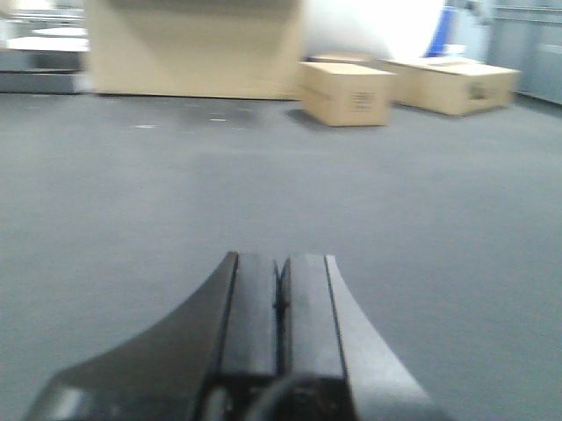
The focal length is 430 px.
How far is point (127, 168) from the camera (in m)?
0.552
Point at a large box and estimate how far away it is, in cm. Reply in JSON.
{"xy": [344, 94], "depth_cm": 77.1}
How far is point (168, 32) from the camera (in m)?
0.882
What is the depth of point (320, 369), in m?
0.076
